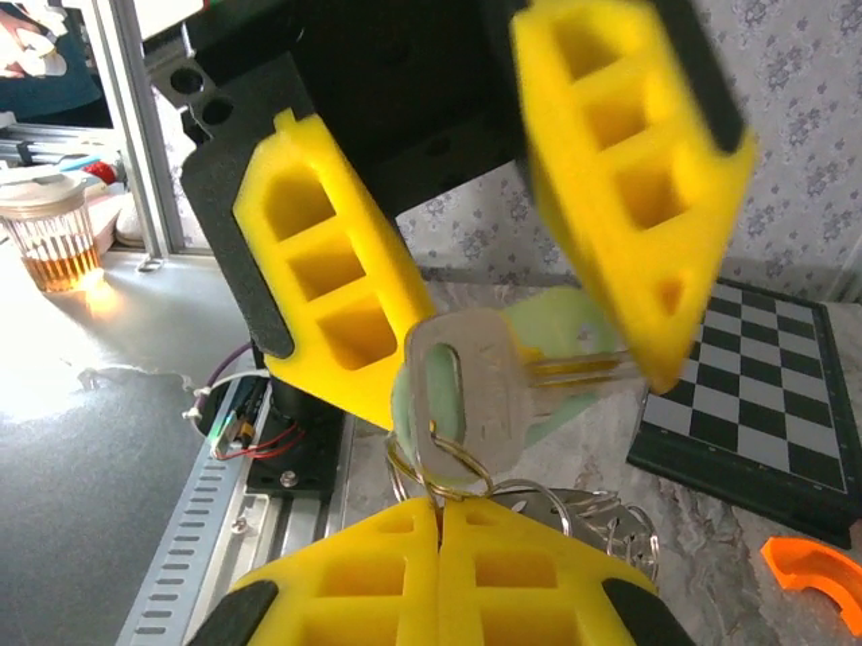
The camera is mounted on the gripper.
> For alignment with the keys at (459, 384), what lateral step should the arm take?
0.3 cm right
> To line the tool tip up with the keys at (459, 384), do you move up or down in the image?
up
